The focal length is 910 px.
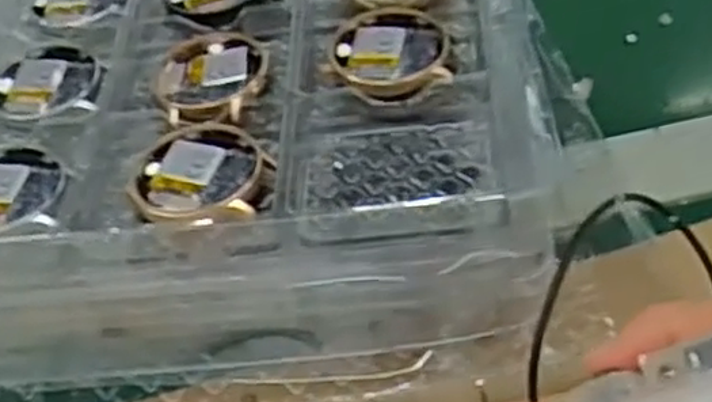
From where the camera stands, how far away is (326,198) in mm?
299

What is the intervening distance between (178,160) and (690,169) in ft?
0.688

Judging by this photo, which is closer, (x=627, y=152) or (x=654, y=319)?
(x=654, y=319)

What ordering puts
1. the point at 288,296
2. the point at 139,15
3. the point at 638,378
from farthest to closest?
1. the point at 139,15
2. the point at 288,296
3. the point at 638,378

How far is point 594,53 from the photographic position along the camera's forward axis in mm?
438

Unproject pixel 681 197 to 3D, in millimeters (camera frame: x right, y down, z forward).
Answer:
(131, -1, 371)

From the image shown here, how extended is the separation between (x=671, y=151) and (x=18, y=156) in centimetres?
26.0

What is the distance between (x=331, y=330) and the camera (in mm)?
312

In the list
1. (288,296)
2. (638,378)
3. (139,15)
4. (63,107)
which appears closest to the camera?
(638,378)

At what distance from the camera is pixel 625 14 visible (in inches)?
17.98

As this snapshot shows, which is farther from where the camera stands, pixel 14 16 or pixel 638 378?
pixel 14 16

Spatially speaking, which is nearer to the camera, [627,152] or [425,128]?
[425,128]

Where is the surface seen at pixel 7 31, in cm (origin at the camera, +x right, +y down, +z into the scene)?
(-14.8, -7.2, 38.5)

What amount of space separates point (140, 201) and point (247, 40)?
9.1 centimetres

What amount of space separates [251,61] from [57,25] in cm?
9.6

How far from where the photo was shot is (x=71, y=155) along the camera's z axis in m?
0.321

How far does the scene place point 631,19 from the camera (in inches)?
17.86

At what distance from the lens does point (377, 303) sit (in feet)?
1.008

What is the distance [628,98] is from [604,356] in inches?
8.24

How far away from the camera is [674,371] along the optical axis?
21.7 centimetres

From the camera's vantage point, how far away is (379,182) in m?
0.303

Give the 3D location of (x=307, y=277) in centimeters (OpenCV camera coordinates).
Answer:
(-1.6, 2.5, 29.6)

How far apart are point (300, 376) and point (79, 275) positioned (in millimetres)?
86
